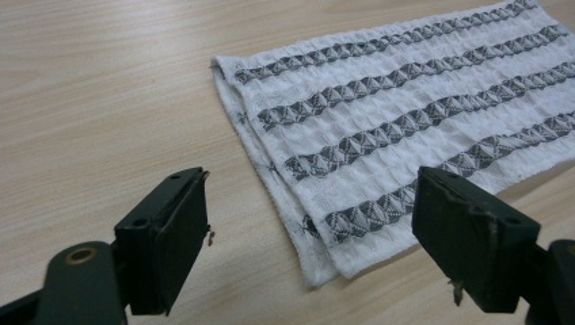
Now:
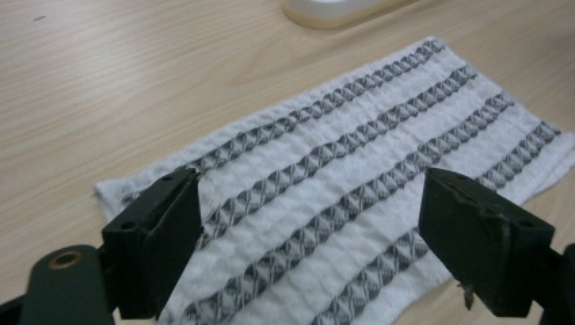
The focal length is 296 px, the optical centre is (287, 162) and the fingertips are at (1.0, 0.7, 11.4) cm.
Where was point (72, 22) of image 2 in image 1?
out of view
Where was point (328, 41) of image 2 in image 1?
out of view
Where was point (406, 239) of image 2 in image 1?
[490, 140]
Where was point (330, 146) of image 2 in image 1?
[419, 66]
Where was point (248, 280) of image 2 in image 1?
[341, 153]
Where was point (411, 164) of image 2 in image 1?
[494, 95]
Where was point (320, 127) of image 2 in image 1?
[410, 52]
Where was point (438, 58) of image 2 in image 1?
[529, 15]
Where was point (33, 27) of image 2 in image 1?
out of view
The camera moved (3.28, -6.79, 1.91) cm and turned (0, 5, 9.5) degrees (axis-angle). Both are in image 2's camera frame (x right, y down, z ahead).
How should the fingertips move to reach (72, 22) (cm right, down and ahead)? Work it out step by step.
In image 1: out of view, so can't triangulate
Estimated depth ~ 23.7 cm
Right of the camera ~ -17.5 cm
Down from the camera ~ -11.4 cm
From the fingertips = (right, down, depth) - fingertips = (-17.5, -11.4, 23.7) - (1.0, 0.7, 11.4) = (-18.5, -12.1, 12.3) cm
Between the fingers? no
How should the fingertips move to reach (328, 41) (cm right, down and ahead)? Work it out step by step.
In image 1: out of view, so can't triangulate
Estimated depth ~ 24.9 cm
Right of the camera = (x - centre x) * depth / focal length = (328 - 287) * 24.9 / 296 = 3.4 cm
Down from the camera = (y - centre y) * depth / focal length = (41 - 162) * 24.9 / 296 = -10.2 cm
From the fingertips = (right, down, depth) - fingertips = (3.4, -10.2, 24.9) - (1.0, 0.7, 11.4) = (2.4, -10.9, 13.5) cm
Between the fingers? no
